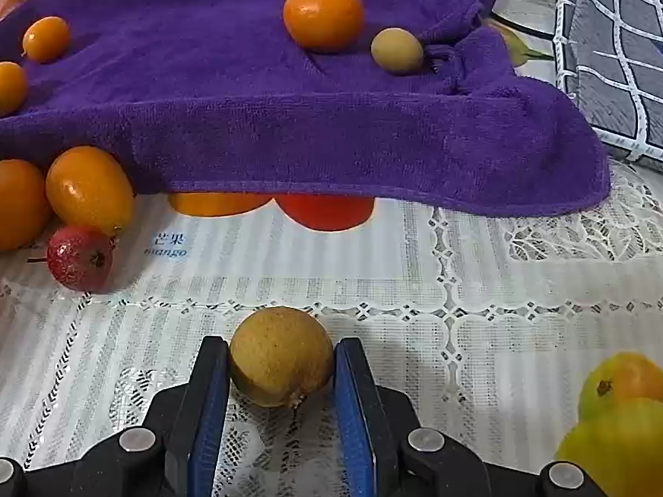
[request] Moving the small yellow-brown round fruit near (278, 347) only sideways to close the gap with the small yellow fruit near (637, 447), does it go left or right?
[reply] right
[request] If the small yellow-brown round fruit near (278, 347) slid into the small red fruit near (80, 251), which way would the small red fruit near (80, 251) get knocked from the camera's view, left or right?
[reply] left
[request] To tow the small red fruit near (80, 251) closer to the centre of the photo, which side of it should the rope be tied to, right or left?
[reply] right
